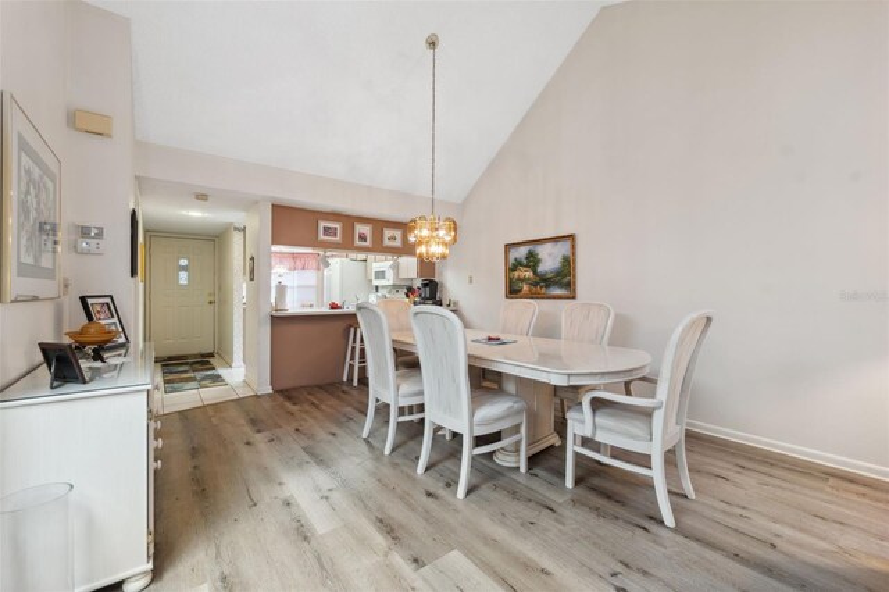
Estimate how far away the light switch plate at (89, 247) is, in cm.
211.9
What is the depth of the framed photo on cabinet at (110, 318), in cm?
211.3
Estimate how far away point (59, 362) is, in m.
1.27
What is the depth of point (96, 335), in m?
1.64
